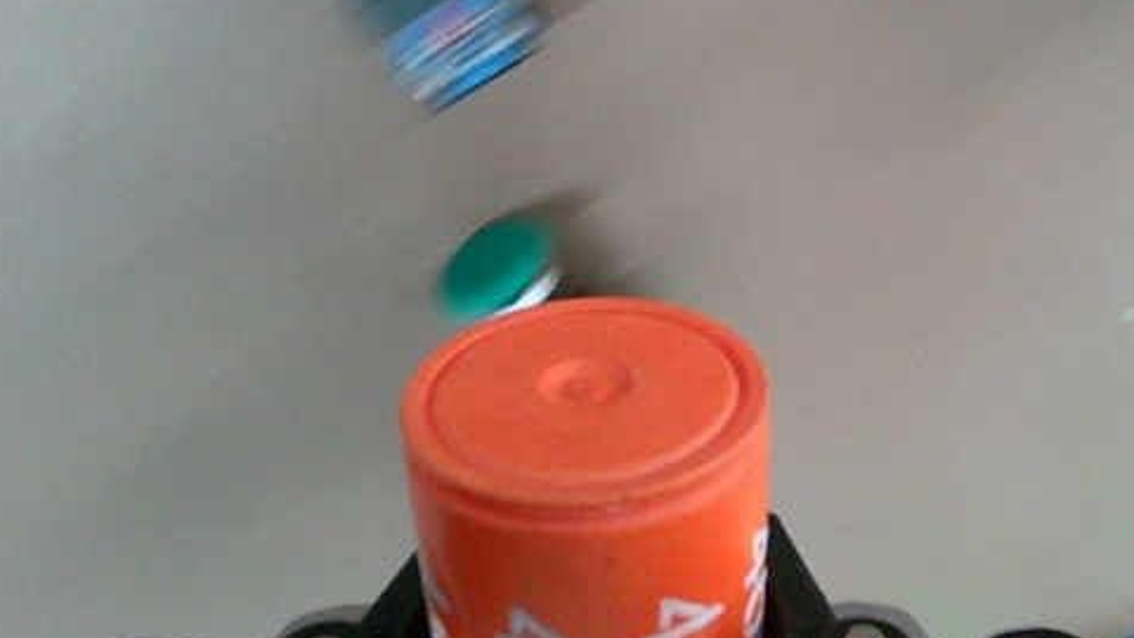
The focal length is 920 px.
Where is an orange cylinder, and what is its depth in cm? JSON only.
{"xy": [587, 435], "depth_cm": 10.9}
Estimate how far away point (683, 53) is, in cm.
27.7
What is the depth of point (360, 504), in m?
0.359
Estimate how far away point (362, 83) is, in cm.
27.2
